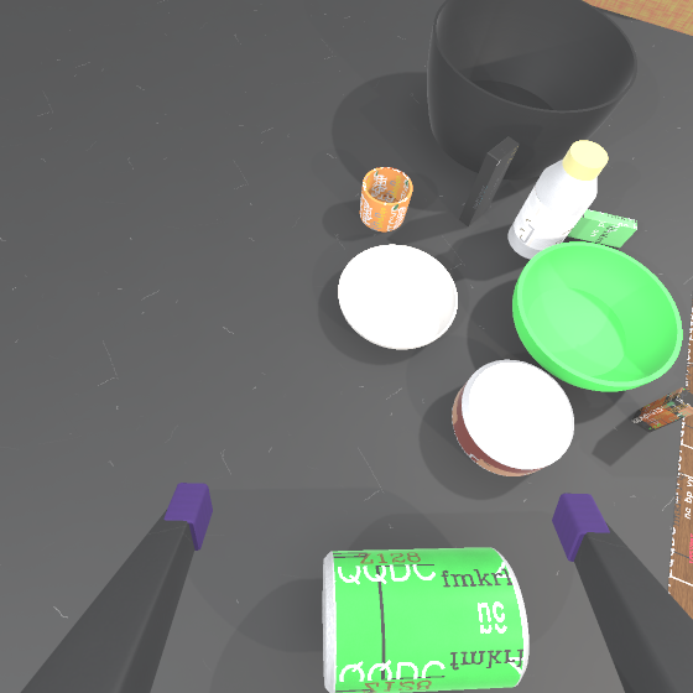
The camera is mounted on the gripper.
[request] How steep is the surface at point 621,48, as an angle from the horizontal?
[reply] Roughly 87 degrees
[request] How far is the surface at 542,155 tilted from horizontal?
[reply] Roughly 77 degrees
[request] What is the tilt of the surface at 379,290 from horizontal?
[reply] Roughly 0 degrees
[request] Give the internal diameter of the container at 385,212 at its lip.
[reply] Roughly 0.04 m
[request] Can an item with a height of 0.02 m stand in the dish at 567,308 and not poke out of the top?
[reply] Yes
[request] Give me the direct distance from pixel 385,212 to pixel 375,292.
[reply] Roughly 0.08 m
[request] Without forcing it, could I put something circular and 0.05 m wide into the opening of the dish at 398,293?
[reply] Yes
